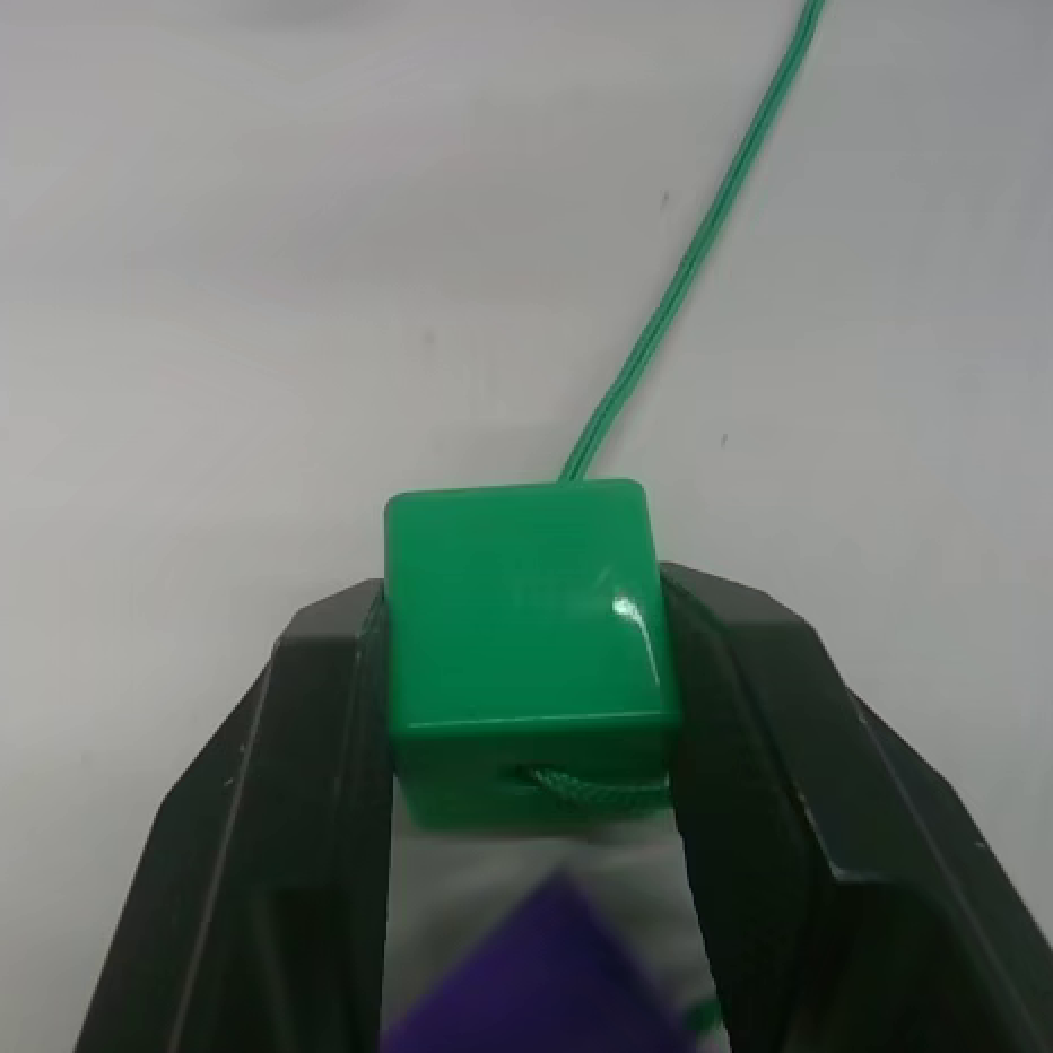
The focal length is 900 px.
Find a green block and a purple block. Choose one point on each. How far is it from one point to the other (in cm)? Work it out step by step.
Green block: at (520, 638), depth ≈ 8.5 cm
Purple block: at (547, 986), depth ≈ 9.0 cm
Offset across the image ≈ 3.6 cm
Depth offset = 9.0 - 8.5 = 0.5 cm
Distance = √(offset across the image² + depth offset²) = √(3.6² + 0.5²) = 3.6 cm
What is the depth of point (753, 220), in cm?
14.2
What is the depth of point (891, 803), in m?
0.062
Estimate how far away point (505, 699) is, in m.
0.081
